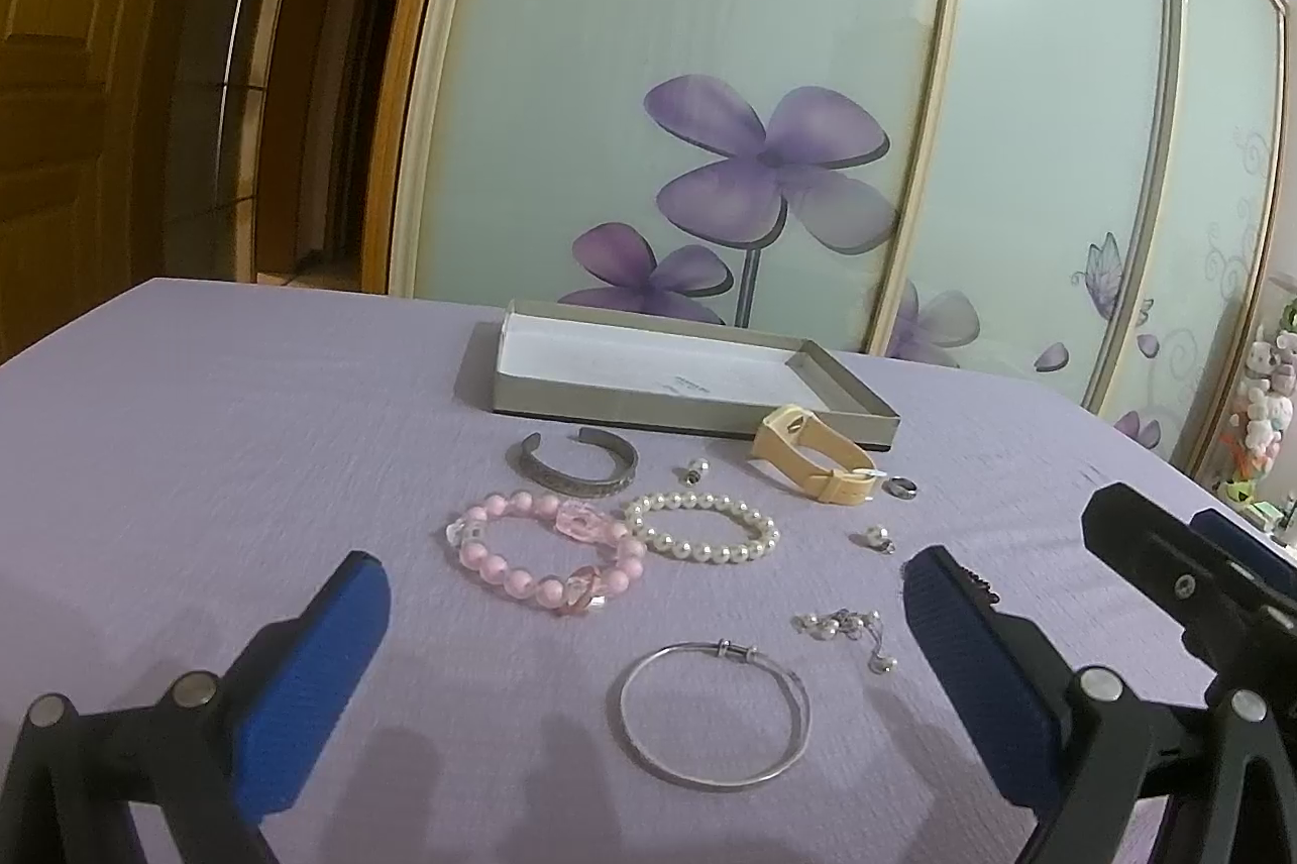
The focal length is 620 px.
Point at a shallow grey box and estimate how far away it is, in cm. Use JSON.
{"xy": [565, 361], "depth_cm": 49.4}
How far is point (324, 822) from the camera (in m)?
0.125
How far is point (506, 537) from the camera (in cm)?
27.5
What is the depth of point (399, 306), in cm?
56.4
